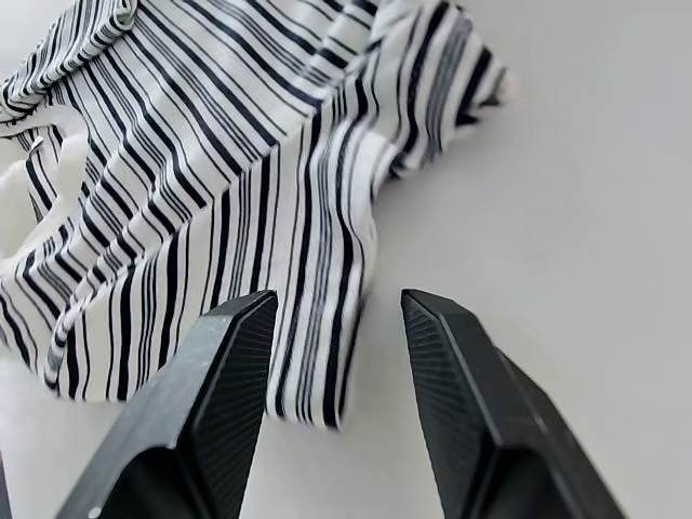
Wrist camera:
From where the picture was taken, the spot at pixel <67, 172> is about 19.8 cm away.
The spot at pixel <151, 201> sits 16.3 cm from the camera.
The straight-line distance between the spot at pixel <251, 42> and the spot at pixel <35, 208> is 17.5 cm.
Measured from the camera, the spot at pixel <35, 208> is 20.6 cm away.
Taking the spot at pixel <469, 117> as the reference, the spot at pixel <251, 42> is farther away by 4.6 cm.
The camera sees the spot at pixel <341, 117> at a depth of 11.6 cm.
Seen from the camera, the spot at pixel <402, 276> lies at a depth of 11.0 cm.
